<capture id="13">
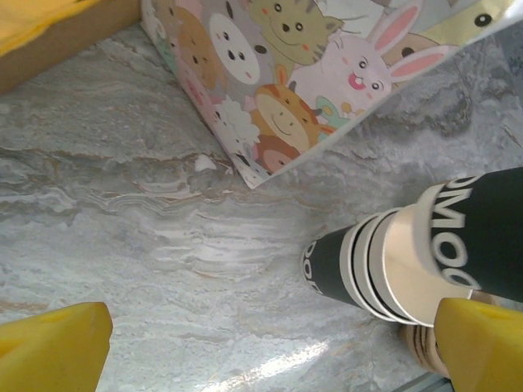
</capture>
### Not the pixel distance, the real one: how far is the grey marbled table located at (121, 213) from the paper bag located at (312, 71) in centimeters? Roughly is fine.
22 cm

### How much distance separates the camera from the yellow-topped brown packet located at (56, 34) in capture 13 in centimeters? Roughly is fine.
27 cm

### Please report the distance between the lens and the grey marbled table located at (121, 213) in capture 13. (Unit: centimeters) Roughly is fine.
30 cm

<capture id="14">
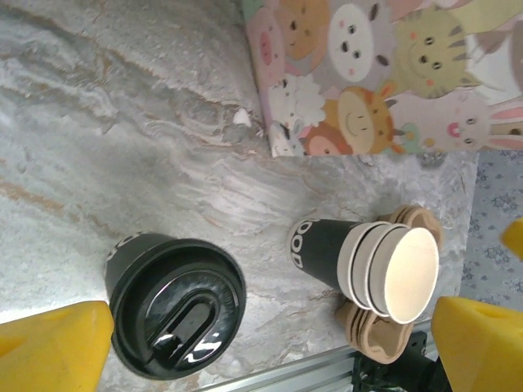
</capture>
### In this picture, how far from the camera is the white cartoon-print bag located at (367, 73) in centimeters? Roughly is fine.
22 cm

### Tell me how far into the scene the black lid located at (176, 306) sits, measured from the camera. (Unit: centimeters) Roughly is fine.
18 cm

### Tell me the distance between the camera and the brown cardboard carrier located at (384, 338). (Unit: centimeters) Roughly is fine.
44 cm

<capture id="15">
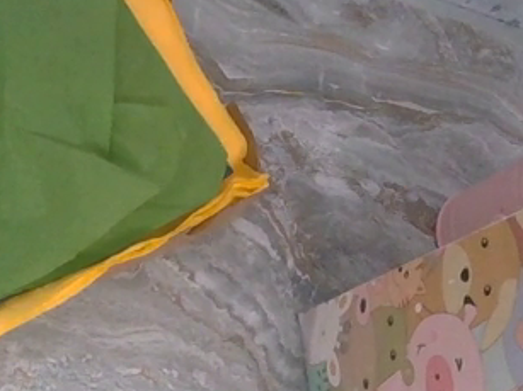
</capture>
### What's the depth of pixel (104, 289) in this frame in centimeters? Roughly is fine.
41 cm

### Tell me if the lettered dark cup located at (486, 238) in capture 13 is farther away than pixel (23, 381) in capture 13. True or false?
true

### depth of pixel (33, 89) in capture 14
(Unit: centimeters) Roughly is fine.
23 cm

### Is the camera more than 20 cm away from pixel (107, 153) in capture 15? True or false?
true

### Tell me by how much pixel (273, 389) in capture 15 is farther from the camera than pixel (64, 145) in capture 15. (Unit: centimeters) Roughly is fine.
6 cm

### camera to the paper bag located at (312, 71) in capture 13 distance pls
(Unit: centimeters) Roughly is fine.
18 cm

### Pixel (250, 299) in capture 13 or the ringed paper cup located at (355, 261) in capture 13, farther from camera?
pixel (250, 299) in capture 13

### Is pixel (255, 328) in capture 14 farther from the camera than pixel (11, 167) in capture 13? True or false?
true

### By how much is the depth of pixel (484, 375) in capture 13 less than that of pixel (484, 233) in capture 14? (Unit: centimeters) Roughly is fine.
65 cm

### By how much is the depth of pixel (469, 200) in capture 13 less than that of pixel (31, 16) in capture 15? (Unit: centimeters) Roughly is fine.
22 cm

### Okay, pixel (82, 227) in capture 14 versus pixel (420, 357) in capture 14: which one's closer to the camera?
pixel (82, 227) in capture 14

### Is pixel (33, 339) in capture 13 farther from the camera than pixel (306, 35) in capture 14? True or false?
false

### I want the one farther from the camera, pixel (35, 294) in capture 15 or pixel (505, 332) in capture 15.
pixel (35, 294) in capture 15

